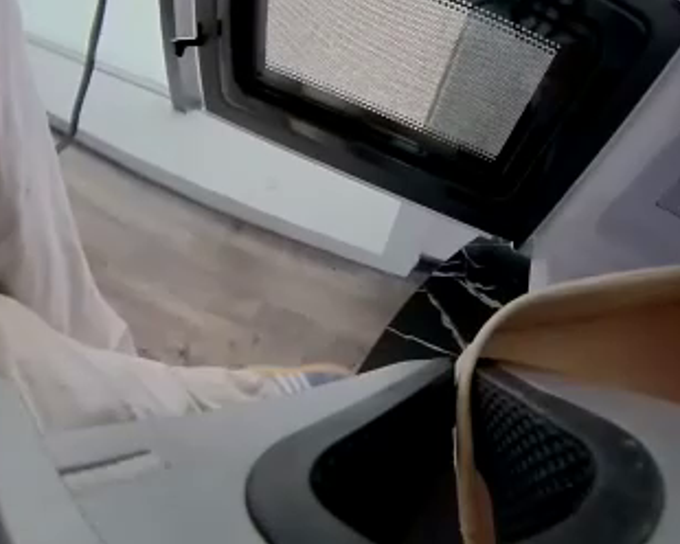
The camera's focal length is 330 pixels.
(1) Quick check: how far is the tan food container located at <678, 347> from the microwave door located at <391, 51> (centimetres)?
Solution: 25.1 centimeters
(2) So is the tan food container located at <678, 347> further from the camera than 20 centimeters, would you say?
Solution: No
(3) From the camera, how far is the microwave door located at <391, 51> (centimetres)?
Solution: 20.1 centimeters
